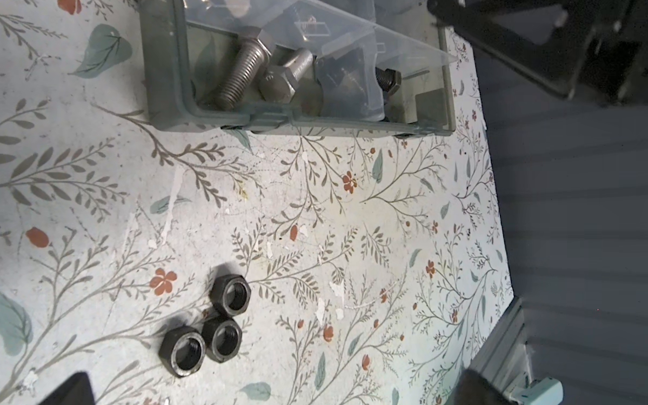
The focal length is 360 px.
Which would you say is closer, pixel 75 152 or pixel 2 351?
pixel 2 351

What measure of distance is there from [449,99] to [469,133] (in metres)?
0.19

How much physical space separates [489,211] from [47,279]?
57.0cm

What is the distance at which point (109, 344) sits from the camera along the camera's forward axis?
0.537 feet

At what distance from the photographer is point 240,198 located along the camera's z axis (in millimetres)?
228

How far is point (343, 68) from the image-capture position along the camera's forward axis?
27.2 cm

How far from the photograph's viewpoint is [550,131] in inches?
23.28

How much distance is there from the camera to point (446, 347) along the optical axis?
1.448 ft

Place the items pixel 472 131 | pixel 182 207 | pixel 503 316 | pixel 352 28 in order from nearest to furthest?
pixel 182 207 < pixel 352 28 < pixel 472 131 < pixel 503 316

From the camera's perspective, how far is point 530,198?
0.62 metres

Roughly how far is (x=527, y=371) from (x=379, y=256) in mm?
470

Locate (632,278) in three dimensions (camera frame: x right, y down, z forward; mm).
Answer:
(418, 95, 573)

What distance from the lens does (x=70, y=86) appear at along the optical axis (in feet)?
0.50

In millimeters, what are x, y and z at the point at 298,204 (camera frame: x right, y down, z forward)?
(-21, 1, 269)

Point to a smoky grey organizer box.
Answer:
[164, 27]

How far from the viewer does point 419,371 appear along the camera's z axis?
0.39 m

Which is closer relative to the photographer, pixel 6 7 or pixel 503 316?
pixel 6 7

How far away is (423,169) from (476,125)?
0.631ft
